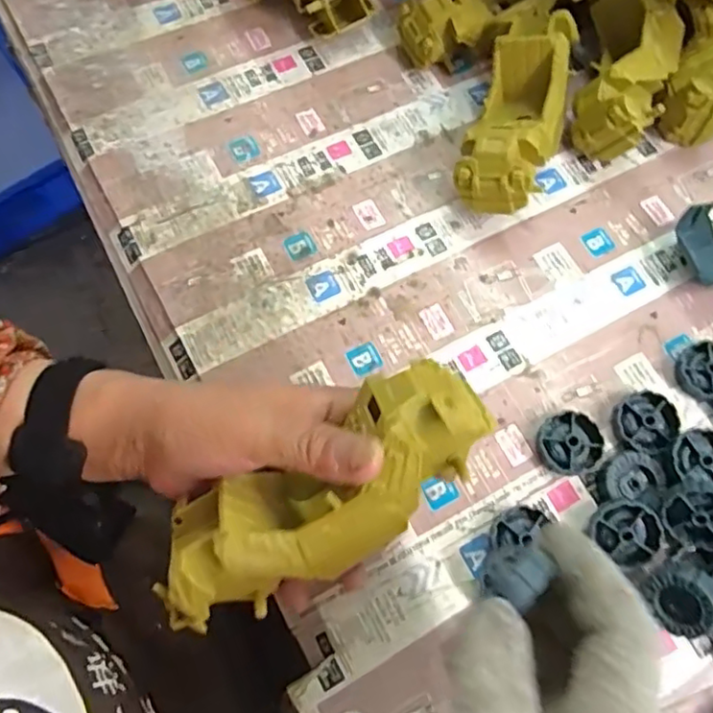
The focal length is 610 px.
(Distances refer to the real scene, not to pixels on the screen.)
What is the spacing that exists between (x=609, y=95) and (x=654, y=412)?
21.9 centimetres

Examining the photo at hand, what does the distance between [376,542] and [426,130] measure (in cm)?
32.7

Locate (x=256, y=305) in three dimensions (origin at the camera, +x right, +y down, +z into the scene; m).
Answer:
(-0.067, -0.035, 0.417)

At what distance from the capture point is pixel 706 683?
342 millimetres

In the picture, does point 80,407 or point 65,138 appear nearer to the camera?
point 80,407

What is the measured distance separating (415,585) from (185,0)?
1.646 ft

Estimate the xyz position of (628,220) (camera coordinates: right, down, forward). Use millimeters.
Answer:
(200, -100, 441)

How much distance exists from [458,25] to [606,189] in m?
0.166

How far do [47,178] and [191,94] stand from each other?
80.4 centimetres

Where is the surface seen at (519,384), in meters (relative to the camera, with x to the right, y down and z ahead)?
(0.107, 0.018, 0.397)

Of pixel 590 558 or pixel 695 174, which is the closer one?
pixel 590 558

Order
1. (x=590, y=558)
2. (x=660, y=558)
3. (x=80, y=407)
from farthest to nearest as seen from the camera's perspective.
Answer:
(x=660, y=558) > (x=80, y=407) > (x=590, y=558)

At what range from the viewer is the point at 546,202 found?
44.7 cm

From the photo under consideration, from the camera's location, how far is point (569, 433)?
374mm

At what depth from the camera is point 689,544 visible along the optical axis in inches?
13.74

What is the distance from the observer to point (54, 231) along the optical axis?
1258mm

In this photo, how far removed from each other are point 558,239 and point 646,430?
0.148 m

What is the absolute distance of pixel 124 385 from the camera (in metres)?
0.306

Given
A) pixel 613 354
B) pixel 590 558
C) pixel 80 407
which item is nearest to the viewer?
pixel 590 558

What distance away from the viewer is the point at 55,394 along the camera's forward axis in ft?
1.037

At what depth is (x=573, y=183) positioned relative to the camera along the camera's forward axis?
1.488 ft

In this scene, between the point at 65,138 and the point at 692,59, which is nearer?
the point at 692,59

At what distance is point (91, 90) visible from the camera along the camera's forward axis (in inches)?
19.25
